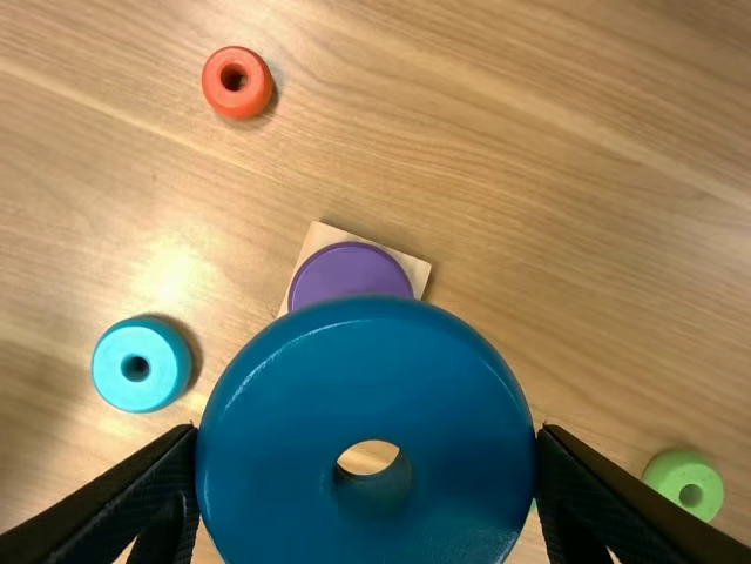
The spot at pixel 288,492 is 23.4 cm above the table.
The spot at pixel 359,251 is 4.0 cm above the table.
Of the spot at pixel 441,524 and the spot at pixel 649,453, the spot at pixel 649,453 is lower.
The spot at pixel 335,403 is 23.5 cm above the table.
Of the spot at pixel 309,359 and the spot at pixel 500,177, the spot at pixel 309,359 is higher.
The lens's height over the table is 31.4 cm.
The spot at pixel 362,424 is 23.4 cm above the table.
